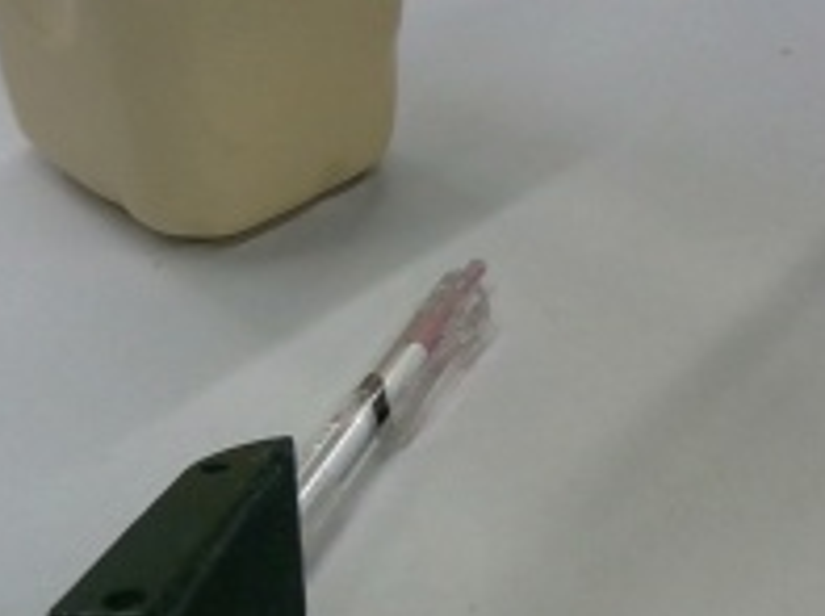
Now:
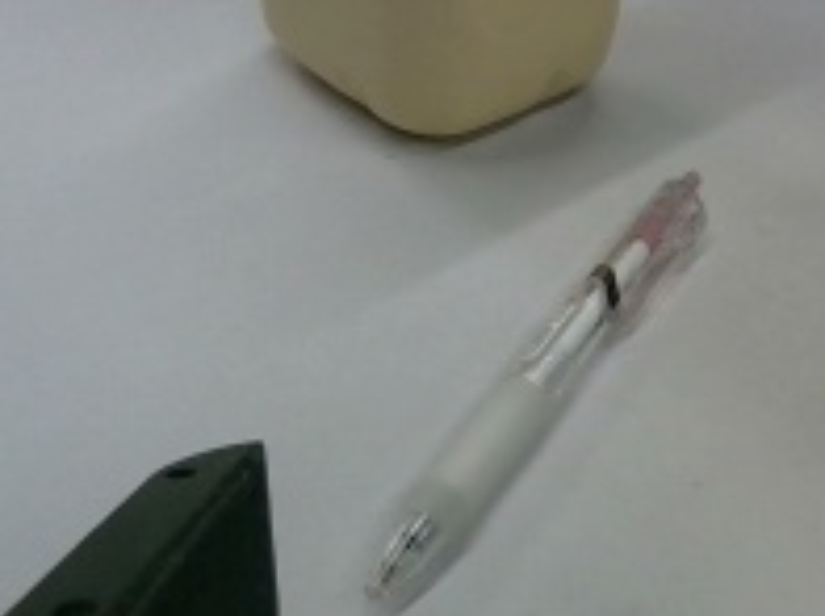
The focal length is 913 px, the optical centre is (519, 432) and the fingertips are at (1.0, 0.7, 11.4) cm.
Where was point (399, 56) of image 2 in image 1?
[149, 162]
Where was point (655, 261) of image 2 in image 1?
[434, 362]
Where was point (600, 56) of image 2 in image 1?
[384, 139]
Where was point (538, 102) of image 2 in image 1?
[321, 191]
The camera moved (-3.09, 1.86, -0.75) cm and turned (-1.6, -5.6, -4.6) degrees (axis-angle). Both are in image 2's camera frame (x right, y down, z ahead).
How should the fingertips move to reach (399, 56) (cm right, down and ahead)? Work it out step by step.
In image 1: (149, 162)
Lens distortion: small
With the camera's turn undone = (149, 162) rotated by (1.6, 5.6, 4.6) degrees = (269, 119)
Shift in x = 269 − 399 = -130 px
Pixels from centre = 269 − 519 = -250 px
Depth = (focal length × move right − pixels from centre × move ahead) ÷ shift = (913 × (-3.09) − (-250) × (-0.75)) ÷ (-130) = (-2821.17 − 187.5) ÷ (-130) = -3008.67 ÷ (-130) = 23.1 cm
Right of the camera = (x − centre x) × depth ÷ focal length = (399 − 519) × 23.1 ÷ 913 = -3.0 cm
Down from the camera = (y − centre y) × depth ÷ focal length = (56 − 432) × 23.1 ÷ 913 = -9.5 cm
From the fingertips = (right, down, depth) − fingertips = (-3.0, -9.5, 23.1) − (1.0, 0.7, 11.4) = (-4.0, -10.2, 11.7) cm
Between the fingers? no
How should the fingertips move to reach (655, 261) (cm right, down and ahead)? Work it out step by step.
In image 1: (434, 362)
Lens distortion: small
With the camera's turn undone = (434, 362) rotated by (1.6, 5.6, 4.6) degrees = (530, 334)
Shift in x = 530 − 655 = -125 px
Pixels from centre = 530 − 519 = 11 px
Depth = (focal length × move right − pixels from centre × move ahead) ÷ shift = (913 × (-3.09) − 11 × (-0.75)) ÷ (-125) = (-2821.17 − (-8.25)) ÷ (-125) = -2812.92 ÷ (-125) = 22.5 cm
Right of the camera = (x − centre x) × depth ÷ focal length = (655 − 519) × 22.5 ÷ 913 = 3.4 cm
Down from the camera = (y − centre y) × depth ÷ focal length = (261 − 432) × 22.5 ÷ 913 = -4.2 cm
From the fingertips = (right, down, depth) − fingertips = (3.4, -4.2, 22.5) − (1.0, 0.7, 11.4) = (2.4, -4.9, 11.1) cm
Between the fingers? no
